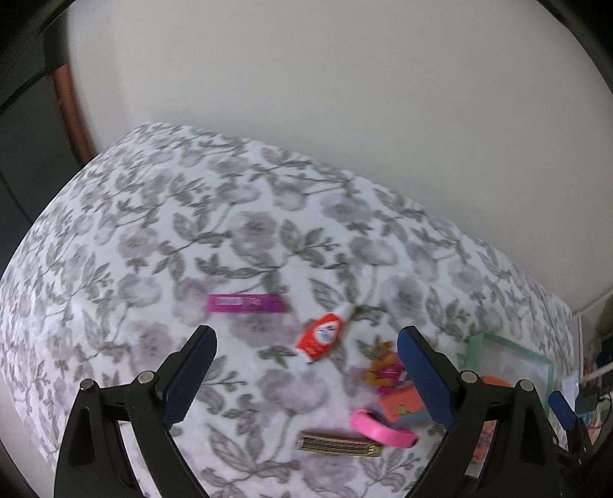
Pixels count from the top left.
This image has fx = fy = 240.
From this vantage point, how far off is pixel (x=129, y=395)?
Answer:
about 2 in
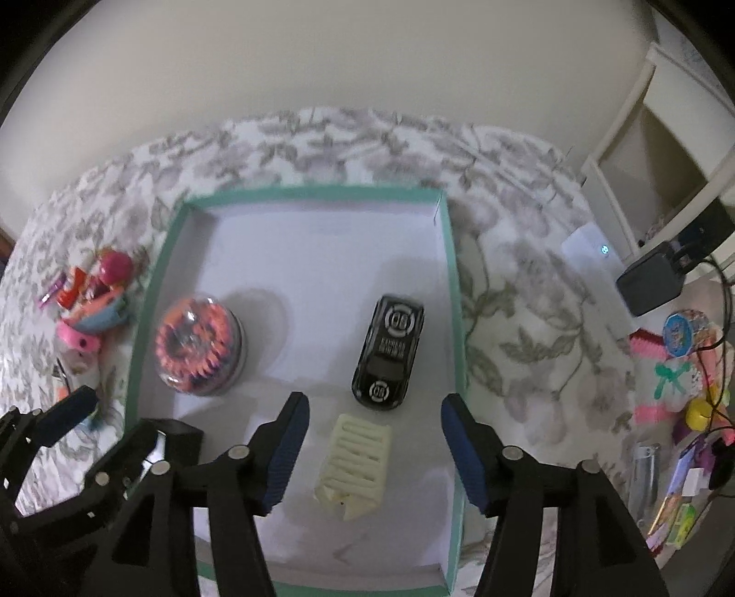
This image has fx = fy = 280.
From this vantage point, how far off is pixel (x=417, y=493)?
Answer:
about 6 in
